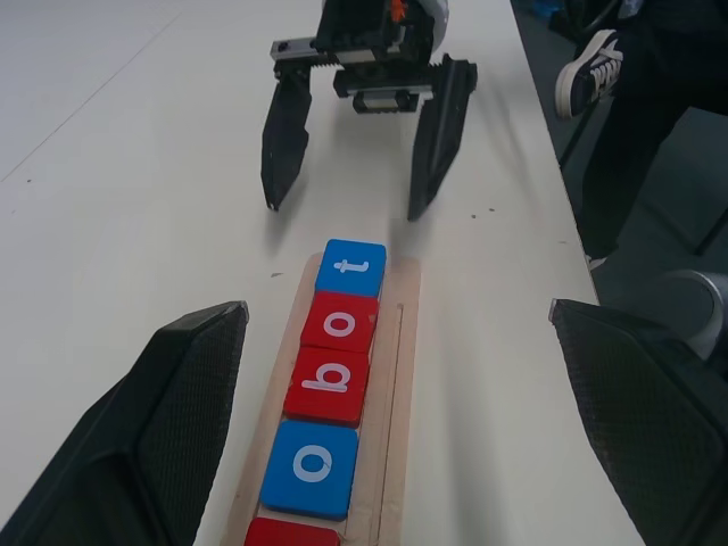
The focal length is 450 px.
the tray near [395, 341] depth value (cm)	20.2
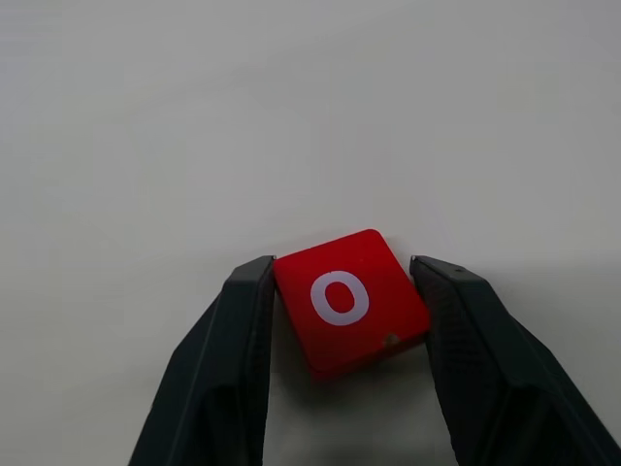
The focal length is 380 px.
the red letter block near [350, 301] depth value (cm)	9.3
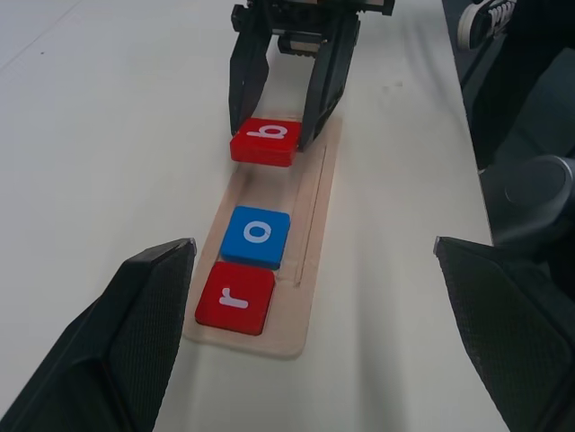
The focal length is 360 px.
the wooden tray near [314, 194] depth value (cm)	20.3
